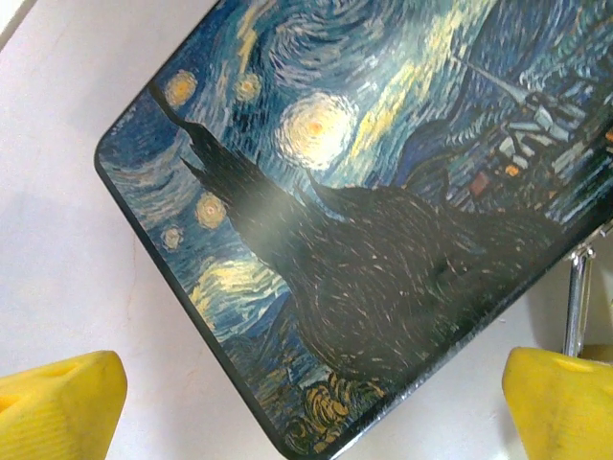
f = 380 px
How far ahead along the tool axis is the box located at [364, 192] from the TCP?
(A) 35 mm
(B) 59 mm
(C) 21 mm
B
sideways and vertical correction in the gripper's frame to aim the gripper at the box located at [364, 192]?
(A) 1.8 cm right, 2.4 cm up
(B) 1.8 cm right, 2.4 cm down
A
